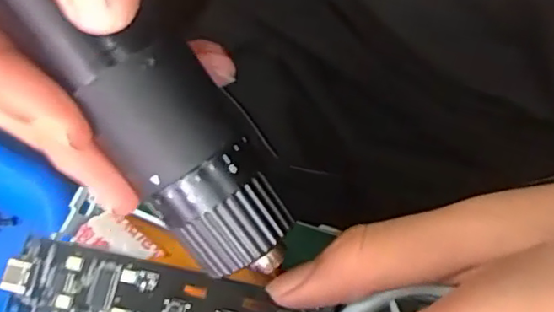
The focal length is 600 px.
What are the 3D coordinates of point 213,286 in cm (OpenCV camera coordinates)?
(-1.8, 3.8, 17.6)

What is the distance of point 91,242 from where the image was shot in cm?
19.9

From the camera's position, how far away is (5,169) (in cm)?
24.6

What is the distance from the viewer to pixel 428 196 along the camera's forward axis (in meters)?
0.39

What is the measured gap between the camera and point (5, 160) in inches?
9.67

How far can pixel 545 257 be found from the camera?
0.13 m

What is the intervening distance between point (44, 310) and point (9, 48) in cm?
7.4

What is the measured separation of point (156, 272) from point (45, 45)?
7.0cm

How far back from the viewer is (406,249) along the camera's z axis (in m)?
0.15

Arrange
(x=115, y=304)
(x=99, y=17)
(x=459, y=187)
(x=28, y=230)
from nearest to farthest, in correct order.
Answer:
1. (x=99, y=17)
2. (x=115, y=304)
3. (x=28, y=230)
4. (x=459, y=187)

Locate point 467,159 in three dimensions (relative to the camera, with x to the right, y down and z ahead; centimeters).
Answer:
(12.5, 0.3, 38.2)

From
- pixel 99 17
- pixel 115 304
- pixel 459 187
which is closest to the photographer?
pixel 99 17

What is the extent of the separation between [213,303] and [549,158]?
266mm

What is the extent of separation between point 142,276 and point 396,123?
0.833 feet

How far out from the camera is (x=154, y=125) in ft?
0.51

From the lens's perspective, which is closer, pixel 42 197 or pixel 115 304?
pixel 115 304

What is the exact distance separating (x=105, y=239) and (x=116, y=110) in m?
0.06

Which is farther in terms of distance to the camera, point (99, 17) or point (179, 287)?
point (179, 287)

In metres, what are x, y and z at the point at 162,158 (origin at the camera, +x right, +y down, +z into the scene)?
(-0.029, 0.001, 0.156)

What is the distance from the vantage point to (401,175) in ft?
1.29

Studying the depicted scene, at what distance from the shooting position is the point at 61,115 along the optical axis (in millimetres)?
150

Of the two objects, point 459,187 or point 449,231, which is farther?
point 459,187

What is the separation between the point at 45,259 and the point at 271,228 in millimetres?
68
